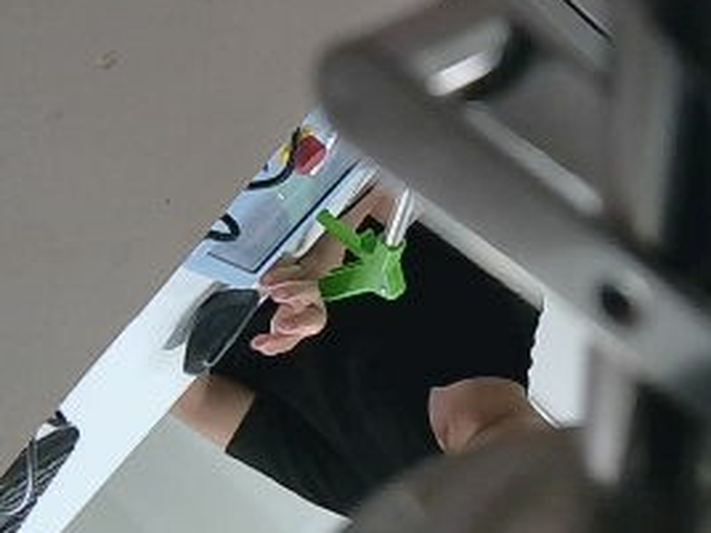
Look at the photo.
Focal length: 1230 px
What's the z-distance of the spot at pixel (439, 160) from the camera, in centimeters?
13.5 centimeters

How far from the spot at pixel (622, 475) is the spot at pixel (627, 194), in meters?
0.032 meters

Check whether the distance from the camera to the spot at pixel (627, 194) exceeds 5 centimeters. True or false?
true

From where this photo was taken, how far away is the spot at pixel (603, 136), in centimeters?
11.9 centimeters

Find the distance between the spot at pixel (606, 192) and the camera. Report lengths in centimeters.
12.1 centimeters

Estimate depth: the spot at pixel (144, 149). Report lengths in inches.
19.8 inches

